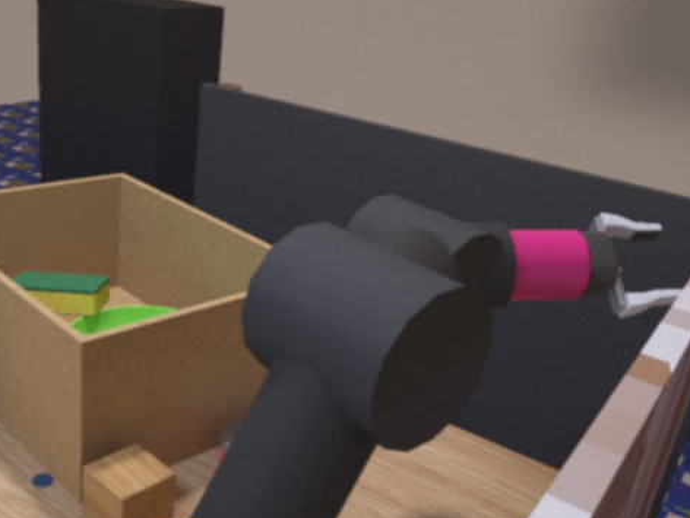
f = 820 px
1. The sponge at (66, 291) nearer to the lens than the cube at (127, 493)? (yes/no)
No.
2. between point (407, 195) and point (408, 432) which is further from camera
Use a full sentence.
From the camera's viewpoint, the farther of point (407, 195) and point (408, 432) is point (407, 195).
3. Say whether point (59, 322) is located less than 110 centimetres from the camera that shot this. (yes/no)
Yes.
